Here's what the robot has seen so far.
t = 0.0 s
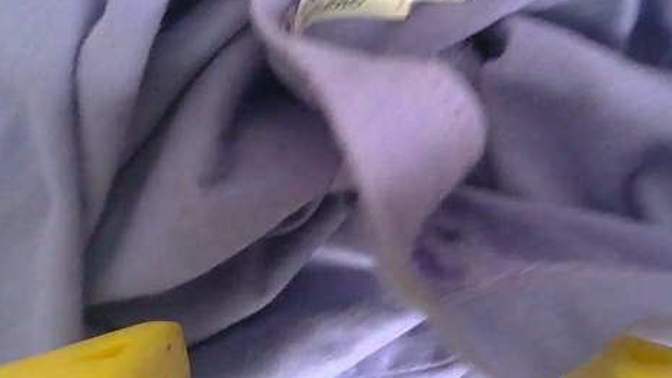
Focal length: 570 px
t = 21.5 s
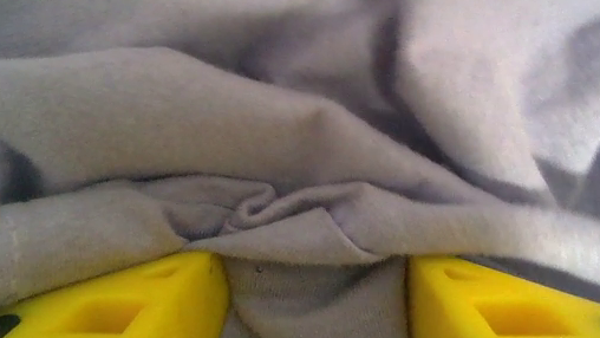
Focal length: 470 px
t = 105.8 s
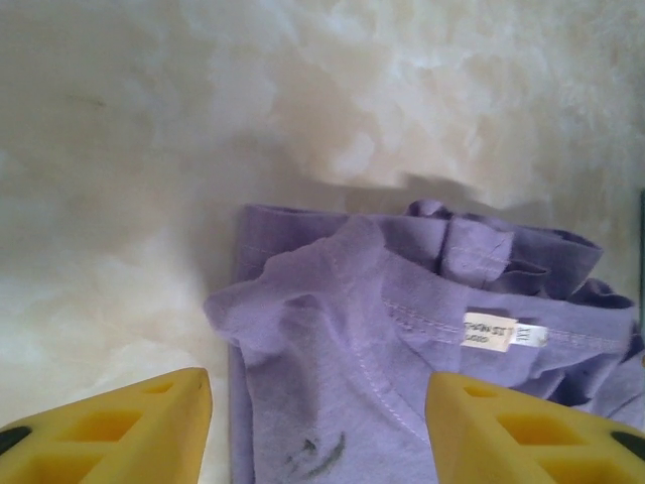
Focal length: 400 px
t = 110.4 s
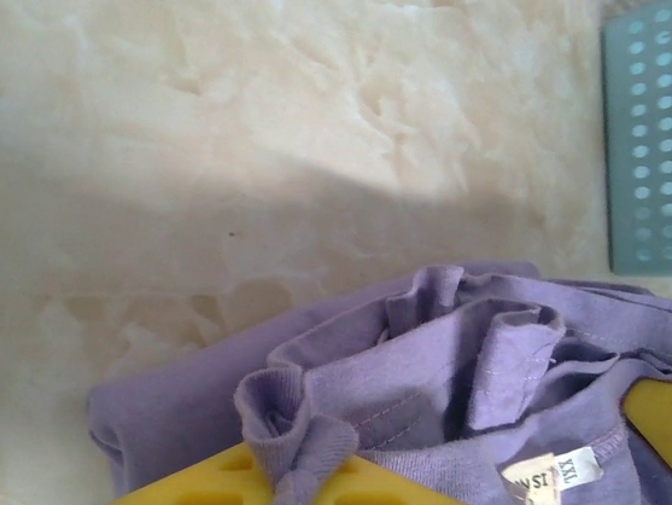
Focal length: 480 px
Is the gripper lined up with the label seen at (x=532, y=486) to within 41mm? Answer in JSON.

{"answer": false}

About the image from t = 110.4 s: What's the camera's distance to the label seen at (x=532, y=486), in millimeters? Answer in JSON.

{"answer_mm": 135}

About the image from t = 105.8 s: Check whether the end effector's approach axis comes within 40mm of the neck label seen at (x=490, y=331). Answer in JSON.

{"answer": false}

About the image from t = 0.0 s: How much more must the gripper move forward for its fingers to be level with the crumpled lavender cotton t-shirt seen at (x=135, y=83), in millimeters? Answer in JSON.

{"answer_mm": 32}

